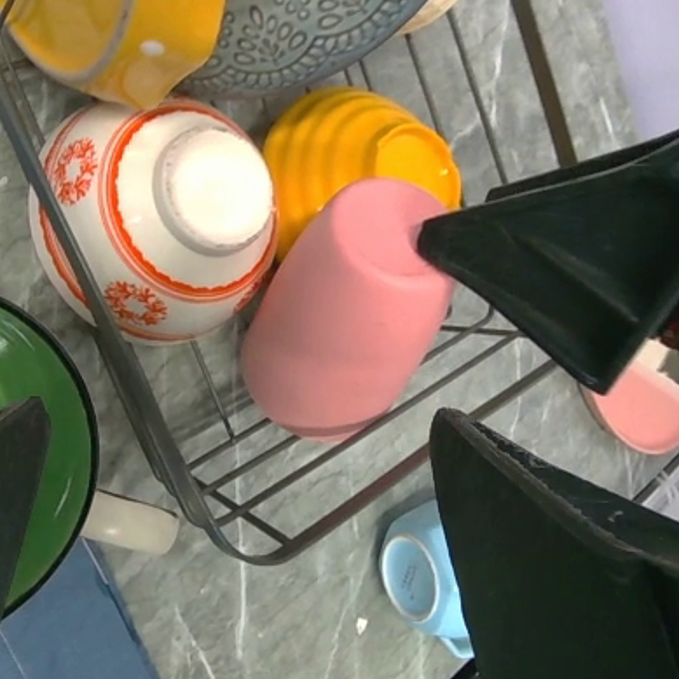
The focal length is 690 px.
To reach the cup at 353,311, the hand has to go right.
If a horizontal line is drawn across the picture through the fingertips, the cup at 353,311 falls above it.
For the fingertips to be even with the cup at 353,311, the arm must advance 8.6 centimeters.
